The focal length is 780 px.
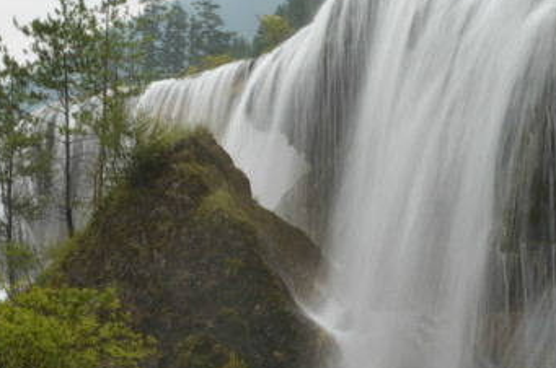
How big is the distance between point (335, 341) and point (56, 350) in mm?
7623

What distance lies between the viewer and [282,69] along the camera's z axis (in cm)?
2402

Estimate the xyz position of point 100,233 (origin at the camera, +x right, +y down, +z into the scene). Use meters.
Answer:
(-3.77, 1.05, 16.25)

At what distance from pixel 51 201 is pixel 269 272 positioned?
13.4m

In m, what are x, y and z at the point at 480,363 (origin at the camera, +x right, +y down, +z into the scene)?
(3.33, 3.01, 13.48)

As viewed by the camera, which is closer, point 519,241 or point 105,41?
point 519,241

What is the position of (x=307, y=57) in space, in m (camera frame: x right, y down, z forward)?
(0.77, -3.55, 22.32)

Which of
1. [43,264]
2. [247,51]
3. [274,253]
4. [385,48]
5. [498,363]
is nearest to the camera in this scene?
[498,363]

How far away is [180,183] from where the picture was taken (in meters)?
15.8

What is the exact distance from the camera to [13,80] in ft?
71.0

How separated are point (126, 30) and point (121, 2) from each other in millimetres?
1268

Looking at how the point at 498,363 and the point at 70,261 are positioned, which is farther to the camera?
the point at 70,261

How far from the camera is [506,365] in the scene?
1295 centimetres

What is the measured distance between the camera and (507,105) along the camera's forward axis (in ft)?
46.9

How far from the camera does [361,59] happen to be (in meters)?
20.3

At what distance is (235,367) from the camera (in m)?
13.5

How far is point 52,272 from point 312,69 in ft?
30.5

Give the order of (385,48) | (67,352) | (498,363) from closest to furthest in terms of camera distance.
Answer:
(67,352), (498,363), (385,48)

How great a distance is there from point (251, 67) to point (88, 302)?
64.3ft

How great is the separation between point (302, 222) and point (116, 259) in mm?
6893

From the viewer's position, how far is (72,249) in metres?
16.6

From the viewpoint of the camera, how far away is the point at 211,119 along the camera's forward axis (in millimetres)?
28156

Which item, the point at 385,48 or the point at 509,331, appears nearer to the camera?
the point at 509,331
